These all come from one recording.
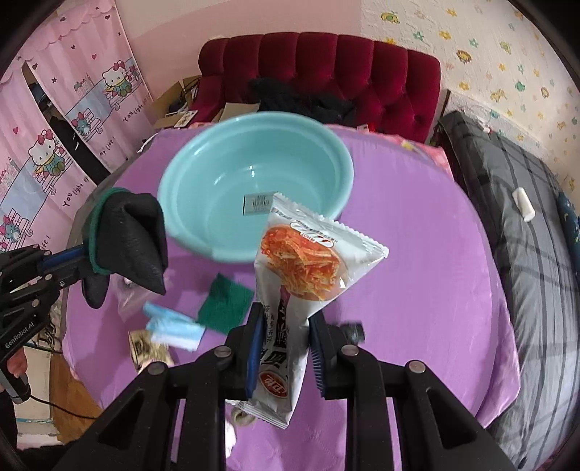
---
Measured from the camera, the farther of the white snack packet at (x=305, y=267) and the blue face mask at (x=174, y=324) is the blue face mask.
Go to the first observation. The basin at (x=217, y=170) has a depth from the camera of 36 cm.
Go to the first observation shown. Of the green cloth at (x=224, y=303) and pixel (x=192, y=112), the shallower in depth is the green cloth at (x=224, y=303).
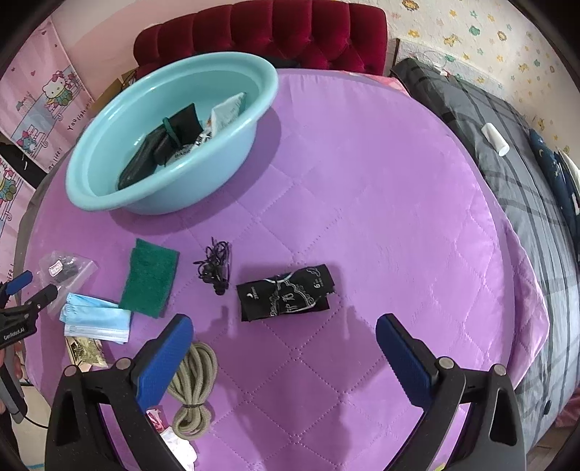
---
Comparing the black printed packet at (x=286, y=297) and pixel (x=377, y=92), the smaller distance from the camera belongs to the black printed packet at (x=286, y=297).
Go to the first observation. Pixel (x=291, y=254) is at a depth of 11 cm.
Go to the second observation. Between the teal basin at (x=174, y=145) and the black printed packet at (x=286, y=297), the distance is 25 cm.
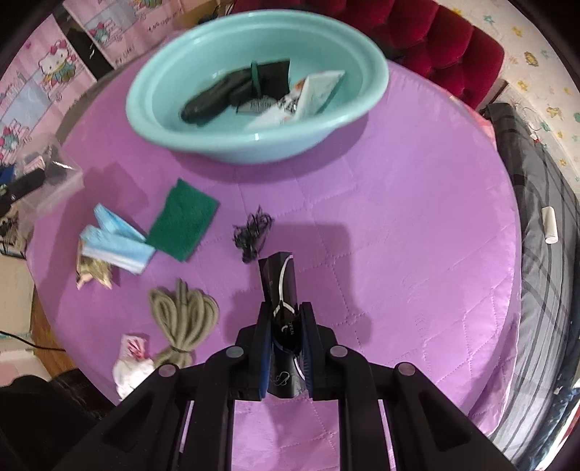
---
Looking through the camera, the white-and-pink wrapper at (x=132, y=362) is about 15 cm away.
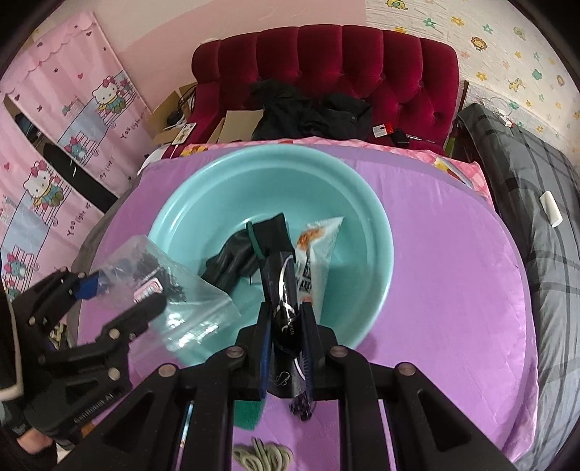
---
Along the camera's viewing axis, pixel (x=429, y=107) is 68 cm out.
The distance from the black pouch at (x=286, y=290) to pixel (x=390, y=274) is 11 cm.
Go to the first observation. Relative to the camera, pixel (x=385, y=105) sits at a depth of 84 cm.
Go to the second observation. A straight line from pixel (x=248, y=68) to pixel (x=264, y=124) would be 9 cm long.
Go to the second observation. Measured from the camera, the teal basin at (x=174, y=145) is 25 cm away.
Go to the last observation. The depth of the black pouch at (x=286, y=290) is 12 cm.
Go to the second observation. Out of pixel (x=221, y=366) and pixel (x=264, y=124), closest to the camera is pixel (x=221, y=366).
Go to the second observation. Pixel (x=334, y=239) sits 21 cm from the camera.
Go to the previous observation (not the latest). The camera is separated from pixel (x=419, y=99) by 23 cm.
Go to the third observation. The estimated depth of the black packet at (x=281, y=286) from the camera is 12 cm.
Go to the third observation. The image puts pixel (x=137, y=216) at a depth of 21 cm.
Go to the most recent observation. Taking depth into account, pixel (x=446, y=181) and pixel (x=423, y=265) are 17 cm apart.
